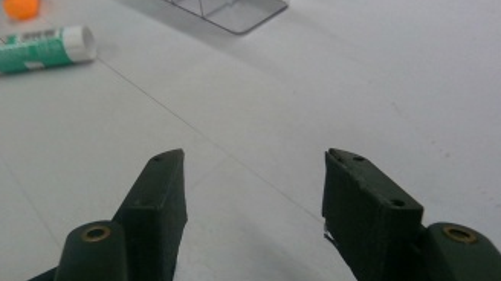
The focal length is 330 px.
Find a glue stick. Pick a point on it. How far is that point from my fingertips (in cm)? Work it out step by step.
Where the fingertips would meet: pixel (251, 176), depth ≈ 11.2 cm
Glue stick: pixel (25, 52), depth ≈ 23.7 cm
Forward = object depth - fingertip depth = 23.7 - 11.2 = 12.5 cm
Right of the fingertips ≈ -15.3 cm
Down from the fingertips ≈ -8.1 cm
Distance = √(forward² + right² + down²) = √(12.5² + (-15.3)² + (-8.1)²) = 21.4 cm
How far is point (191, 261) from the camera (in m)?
0.15
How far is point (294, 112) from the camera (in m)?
0.19
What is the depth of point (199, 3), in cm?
27.6
